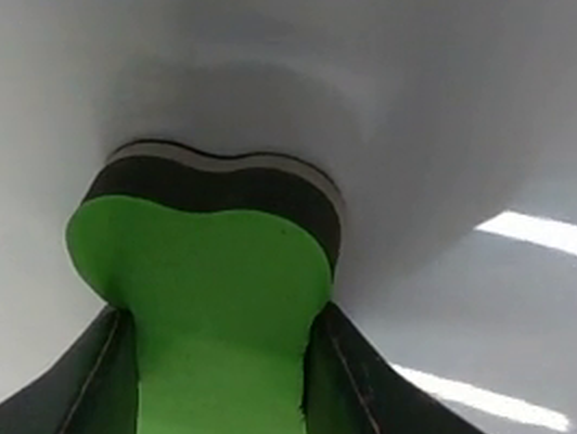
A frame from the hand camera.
* **depth excess of point 372,300 over point 454,27 (cm):** 3.5
* **point 419,48 distance from lens (cm):** 11.5
* **point 482,372 depth (from camera) (cm):** 15.4
* **3D dist point 419,48 to point 482,372 (cm):** 6.6
* **further back: point 519,335 or point 129,432:** point 519,335
* **dist point 519,335 to point 372,300 (cm):** 2.5
